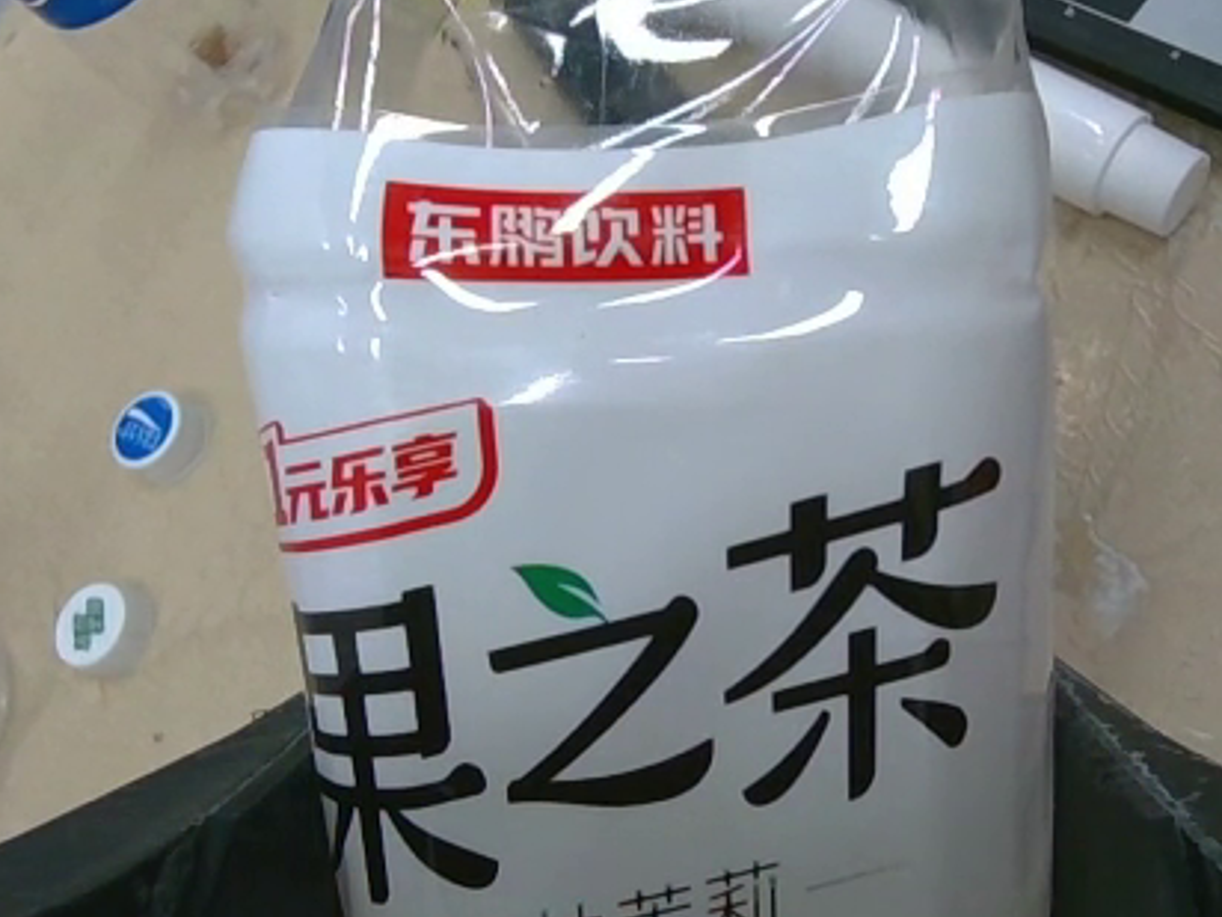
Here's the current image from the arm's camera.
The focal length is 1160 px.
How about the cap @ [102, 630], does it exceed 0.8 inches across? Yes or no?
Yes.
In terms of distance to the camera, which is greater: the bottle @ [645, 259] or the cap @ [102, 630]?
The cap.
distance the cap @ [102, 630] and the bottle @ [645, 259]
Roughly 14.6 inches.
